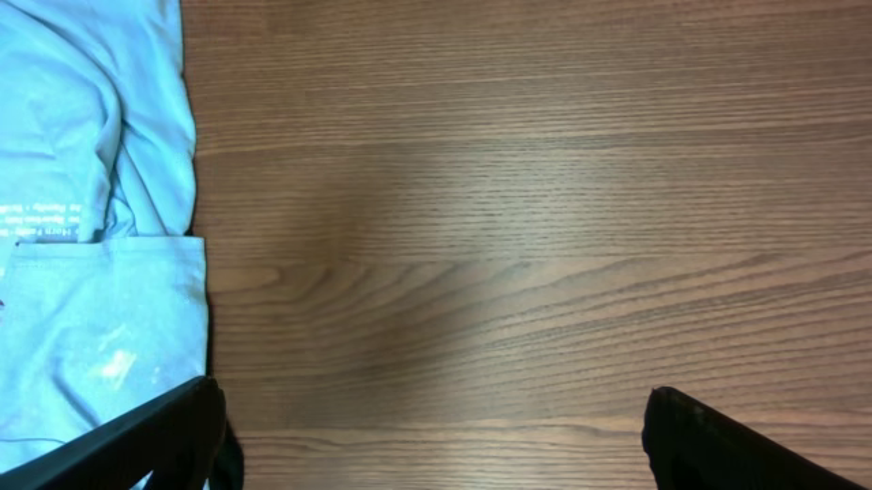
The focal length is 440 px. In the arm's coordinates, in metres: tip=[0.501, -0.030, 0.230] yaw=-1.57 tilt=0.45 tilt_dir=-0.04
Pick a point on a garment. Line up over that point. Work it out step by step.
Garment: at (104, 264)
Spot straight below the gripper: (431, 289)
Offset right in the picture ≈ -0.222 m
Offset up in the picture ≈ 0.019 m
Picture right, in the arm's axes = (cos(yaw), sin(yaw)) = (cos(-1.57), sin(-1.57)) = (0.001, -1.000)
Picture up, in the arm's axes = (-sin(yaw), cos(yaw)) = (1.000, 0.001)
Move = offset right * picture right + offset up * picture up = -0.222 * (0.001, -1.000) + 0.019 * (1.000, 0.001) = (0.019, 0.222) m
New position = tip + move = (0.501, -0.030) + (0.019, 0.222) = (0.520, 0.192) m
Distance to move = sqrt(0.019^2 + 0.222^2) = 0.223 m
Lined up already (within 0.02 m)? 0.223 >= 0.02, so no
